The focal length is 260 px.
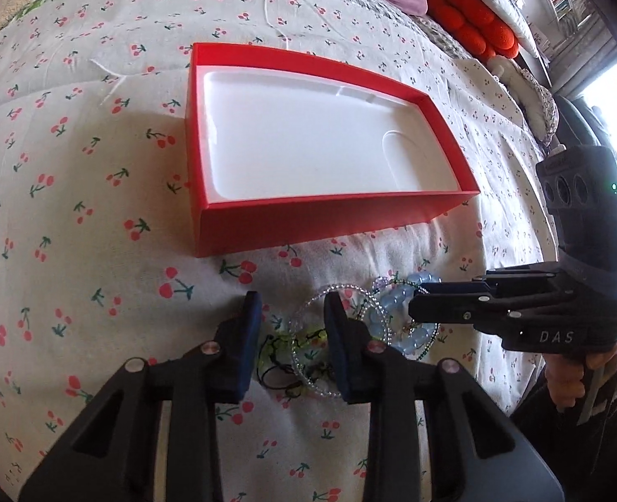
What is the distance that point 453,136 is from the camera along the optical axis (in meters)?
0.16

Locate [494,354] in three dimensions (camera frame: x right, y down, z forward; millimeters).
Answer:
(192, 108, 193)

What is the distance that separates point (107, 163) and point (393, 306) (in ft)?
0.62

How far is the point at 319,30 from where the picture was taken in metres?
0.22

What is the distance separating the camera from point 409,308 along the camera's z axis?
0.15 m

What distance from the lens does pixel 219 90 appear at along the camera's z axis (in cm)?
10.0

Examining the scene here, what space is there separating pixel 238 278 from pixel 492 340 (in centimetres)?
24.6

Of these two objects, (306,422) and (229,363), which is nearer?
(229,363)

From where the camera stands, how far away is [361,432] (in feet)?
0.40

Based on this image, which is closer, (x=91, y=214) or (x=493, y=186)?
(x=91, y=214)

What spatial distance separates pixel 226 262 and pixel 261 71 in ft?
0.34

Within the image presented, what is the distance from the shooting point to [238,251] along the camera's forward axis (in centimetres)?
11.9

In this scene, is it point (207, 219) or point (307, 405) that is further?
point (307, 405)

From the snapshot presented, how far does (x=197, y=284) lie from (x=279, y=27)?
0.27 metres

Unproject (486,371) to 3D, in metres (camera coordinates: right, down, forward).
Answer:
(0.172, 0.118, 0.179)

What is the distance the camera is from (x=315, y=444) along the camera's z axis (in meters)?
0.11

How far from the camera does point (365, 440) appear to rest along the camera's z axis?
122mm

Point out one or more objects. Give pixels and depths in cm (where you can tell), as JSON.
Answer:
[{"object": "blue bracelet", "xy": [396, 299]}, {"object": "red box", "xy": [302, 219], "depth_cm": 10.1}, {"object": "clear-bead bracelet", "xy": [302, 312]}]
